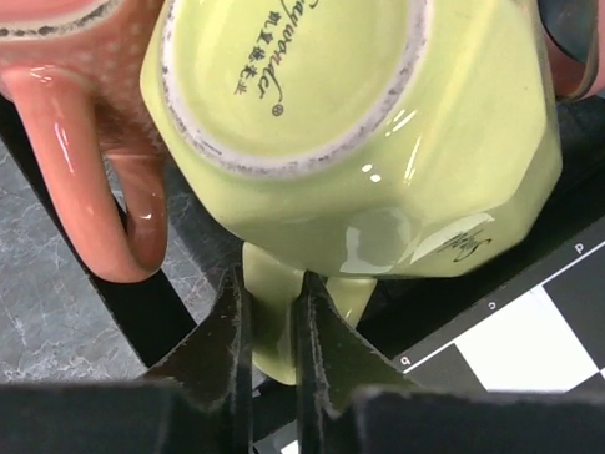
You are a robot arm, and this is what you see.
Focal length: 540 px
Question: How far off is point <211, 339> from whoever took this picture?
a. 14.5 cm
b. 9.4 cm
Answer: b.

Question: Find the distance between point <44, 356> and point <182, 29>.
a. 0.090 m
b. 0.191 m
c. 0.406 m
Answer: b.

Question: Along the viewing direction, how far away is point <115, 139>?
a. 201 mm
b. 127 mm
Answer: b.

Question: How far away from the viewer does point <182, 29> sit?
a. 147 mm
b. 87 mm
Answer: b.

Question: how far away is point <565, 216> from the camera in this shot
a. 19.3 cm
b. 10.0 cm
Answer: a.

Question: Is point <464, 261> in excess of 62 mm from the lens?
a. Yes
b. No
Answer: a.

